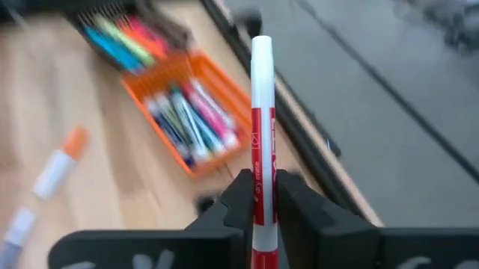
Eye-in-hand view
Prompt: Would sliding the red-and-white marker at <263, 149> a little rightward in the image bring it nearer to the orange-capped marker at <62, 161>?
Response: no

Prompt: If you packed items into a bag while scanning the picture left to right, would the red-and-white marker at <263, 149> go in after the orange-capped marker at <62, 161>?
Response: yes

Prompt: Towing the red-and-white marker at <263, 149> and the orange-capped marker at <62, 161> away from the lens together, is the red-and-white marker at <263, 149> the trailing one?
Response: yes

